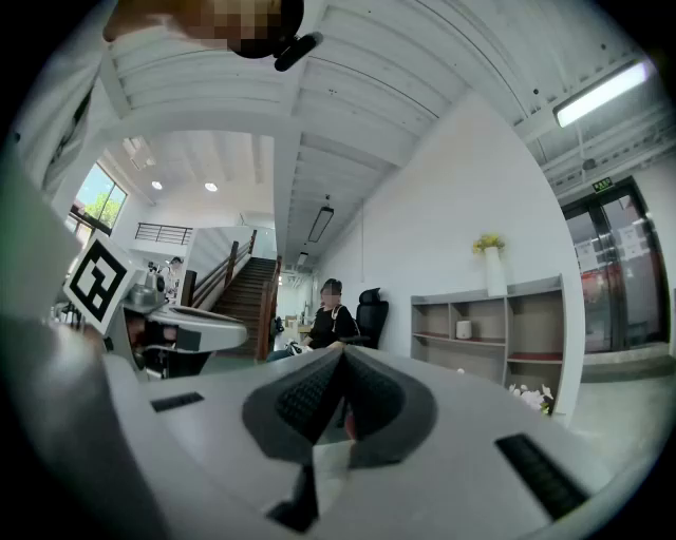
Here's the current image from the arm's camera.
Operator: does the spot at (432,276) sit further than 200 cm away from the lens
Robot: No
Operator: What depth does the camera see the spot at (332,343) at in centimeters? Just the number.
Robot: 124
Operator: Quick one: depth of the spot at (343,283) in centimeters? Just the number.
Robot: 275
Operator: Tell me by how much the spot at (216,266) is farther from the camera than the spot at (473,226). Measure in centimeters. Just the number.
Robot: 246
